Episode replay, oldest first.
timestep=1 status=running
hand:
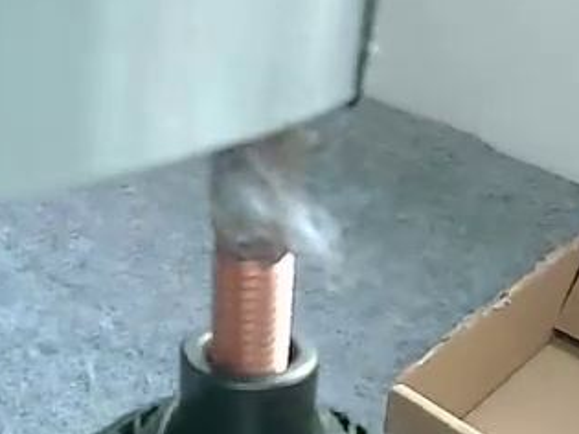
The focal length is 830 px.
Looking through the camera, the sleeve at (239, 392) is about 100mm away.
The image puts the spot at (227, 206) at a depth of 96mm.
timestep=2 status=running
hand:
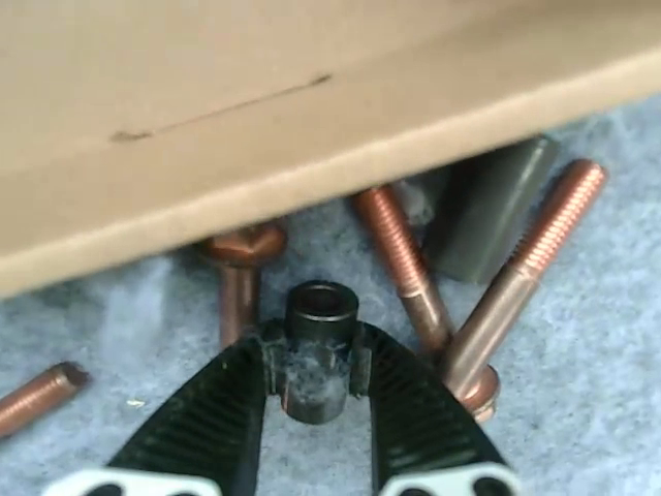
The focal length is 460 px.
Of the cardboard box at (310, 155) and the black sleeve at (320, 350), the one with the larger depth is the black sleeve.
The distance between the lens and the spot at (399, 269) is 102mm.
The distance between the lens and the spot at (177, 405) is 89mm.
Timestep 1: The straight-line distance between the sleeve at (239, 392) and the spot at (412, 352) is 267mm.
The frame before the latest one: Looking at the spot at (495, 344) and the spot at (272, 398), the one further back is the spot at (495, 344).
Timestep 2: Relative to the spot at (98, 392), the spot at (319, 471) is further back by 26mm.
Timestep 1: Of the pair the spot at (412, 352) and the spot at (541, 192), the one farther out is the spot at (541, 192).
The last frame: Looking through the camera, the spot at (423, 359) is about 124mm away.
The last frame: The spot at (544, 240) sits 99mm from the camera.
